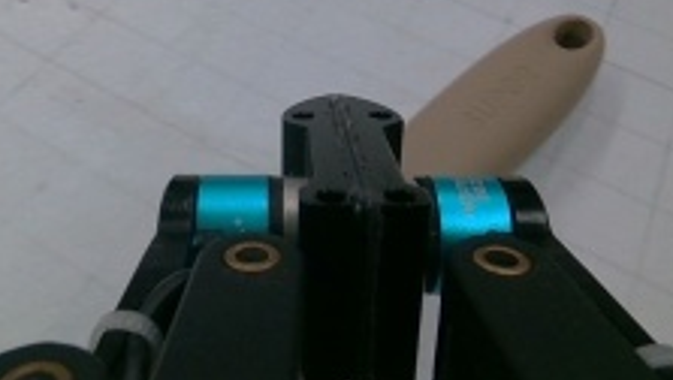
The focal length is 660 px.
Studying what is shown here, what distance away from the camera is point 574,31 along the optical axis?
0.168 metres

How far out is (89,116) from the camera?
5.91 inches

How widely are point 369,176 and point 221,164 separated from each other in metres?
0.076

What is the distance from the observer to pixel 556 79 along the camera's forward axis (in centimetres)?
15.9

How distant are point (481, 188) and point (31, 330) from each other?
9.1 cm

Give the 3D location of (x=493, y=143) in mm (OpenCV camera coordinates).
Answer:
(33, -10, 145)

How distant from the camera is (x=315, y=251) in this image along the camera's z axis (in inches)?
2.95

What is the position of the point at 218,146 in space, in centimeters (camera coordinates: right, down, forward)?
(-2.8, -1.0, 15.0)

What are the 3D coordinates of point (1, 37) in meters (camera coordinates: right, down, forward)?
(-0.087, -0.039, 0.159)

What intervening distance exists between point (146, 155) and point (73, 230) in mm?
24

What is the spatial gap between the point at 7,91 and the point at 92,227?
1.77 inches

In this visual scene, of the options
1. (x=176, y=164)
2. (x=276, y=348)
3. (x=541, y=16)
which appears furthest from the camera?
(x=541, y=16)

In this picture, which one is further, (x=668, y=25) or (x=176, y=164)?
(x=668, y=25)

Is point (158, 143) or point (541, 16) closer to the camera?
point (158, 143)

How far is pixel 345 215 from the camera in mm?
73

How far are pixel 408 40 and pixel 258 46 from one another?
4.1 cm

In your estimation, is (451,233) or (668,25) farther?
(668,25)

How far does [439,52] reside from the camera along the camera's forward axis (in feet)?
0.571

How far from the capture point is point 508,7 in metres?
0.187

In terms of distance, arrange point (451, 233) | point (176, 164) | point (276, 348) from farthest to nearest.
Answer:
1. point (176, 164)
2. point (451, 233)
3. point (276, 348)

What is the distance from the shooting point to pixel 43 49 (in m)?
0.159

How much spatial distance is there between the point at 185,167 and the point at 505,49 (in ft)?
0.274

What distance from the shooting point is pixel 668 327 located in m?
0.142
